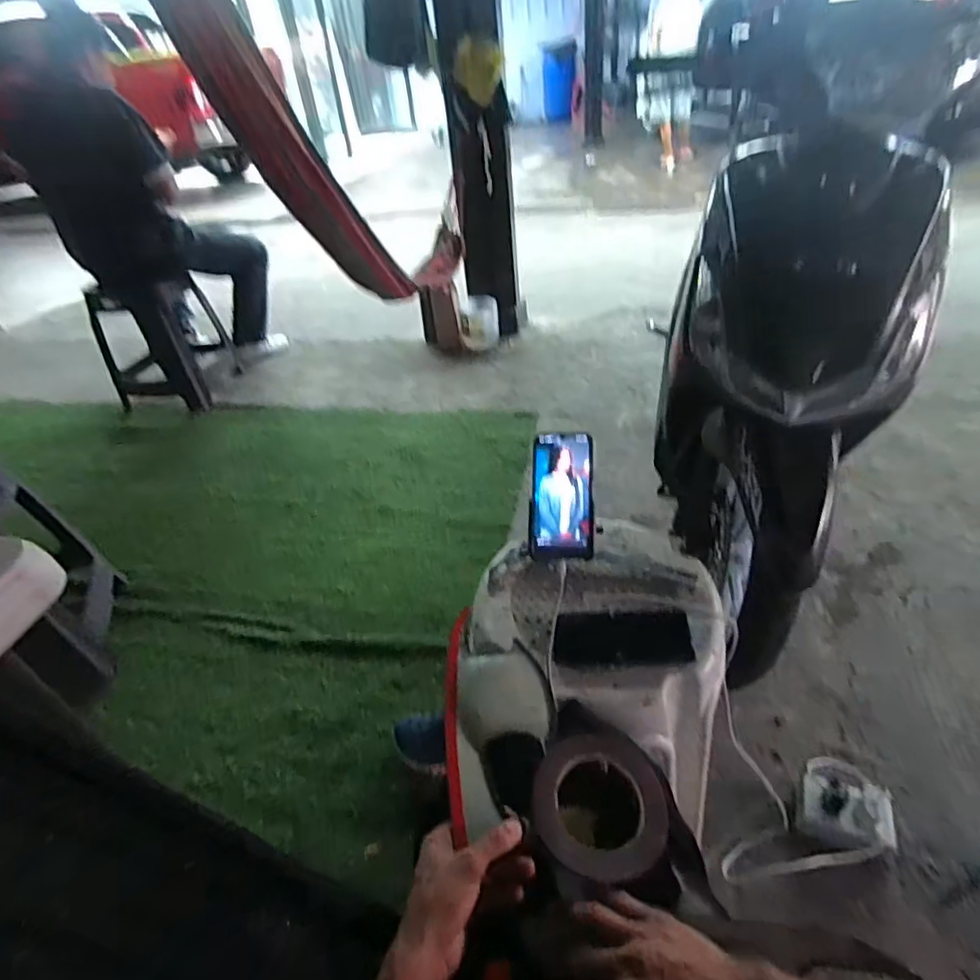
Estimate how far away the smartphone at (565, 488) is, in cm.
73.4
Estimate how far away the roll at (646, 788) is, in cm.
50.7
